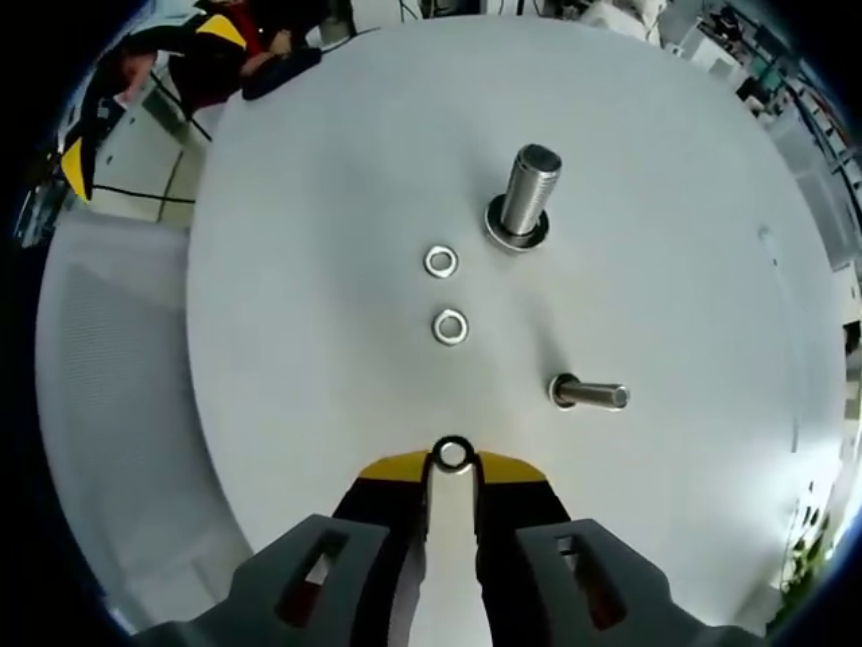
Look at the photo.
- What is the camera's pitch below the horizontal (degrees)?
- 79 degrees
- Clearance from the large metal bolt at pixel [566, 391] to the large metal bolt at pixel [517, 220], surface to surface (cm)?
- 6.6 centimetres
